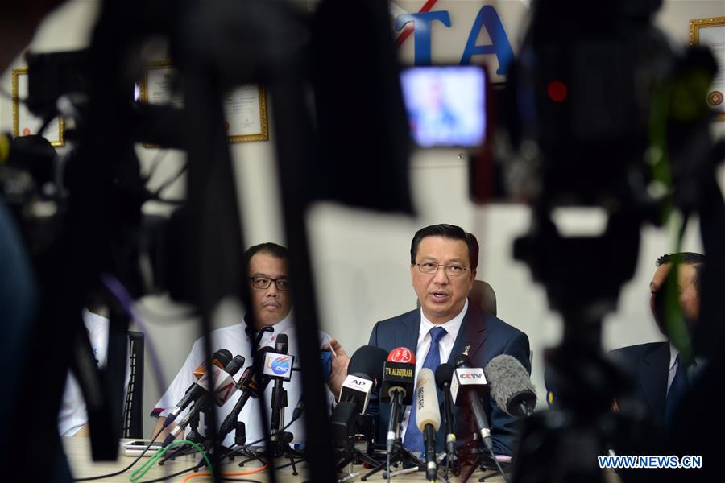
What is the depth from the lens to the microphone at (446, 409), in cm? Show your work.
Edges: (443, 363), (446, 454)
Physical span parallel to the image plane ≈ 19.9 cm
Span in pixels = √((446 − 443)² + (454 − 363)²) = 91 px
Focal length ≈ 680 px
Distance = focal length × physical span ÷ span in pixels = 680 × 19.9 ÷ 91 = 148.7 cm
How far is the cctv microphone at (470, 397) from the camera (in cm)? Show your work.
Edges: (466, 347), (473, 439)
Physical span parallel to the image plane ≈ 19.6 cm
Span in pixels = √((473 − 466)² + (439 − 347)²) = 92 px
Distance = focal length × physical span ÷ span in pixels = 680 × 19.6 ÷ 92 = 144.9 cm
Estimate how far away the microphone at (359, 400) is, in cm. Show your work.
Edges: (370, 345), (338, 443)
Physical span parallel to the image plane ≈ 23.4 cm
Span in pixels = √((370 − 338)² + (443 − 345)²) = 103 px
Distance = focal length × physical span ÷ span in pixels = 680 × 23.4 ÷ 103 = 154.5 cm
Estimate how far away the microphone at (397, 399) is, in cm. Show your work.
Edges: (401, 346), (391, 453)
Physical span parallel to the image plane ≈ 23.9 cm
Span in pixels = √((401 − 391)² + (453 − 346)²) = 107 px
Distance = focal length × physical span ÷ span in pixels = 680 × 23.9 ÷ 107 = 151.9 cm
